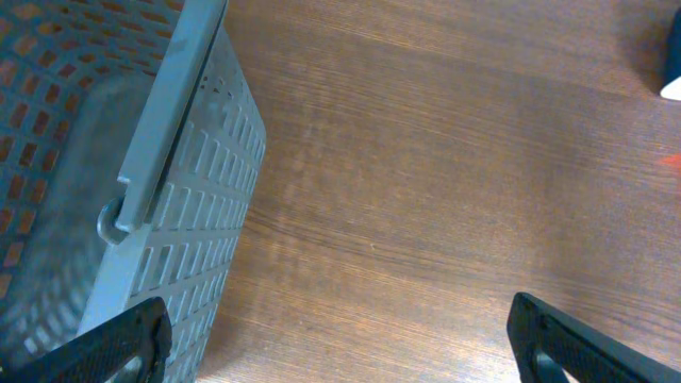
Q1. Give the along-axis distance from the fingertip plane to the grey basket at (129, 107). Report lengths in metres.
A1. ~0.353 m

Q2. Would the gripper have to move left or right to meet the grey basket?
A2. Left

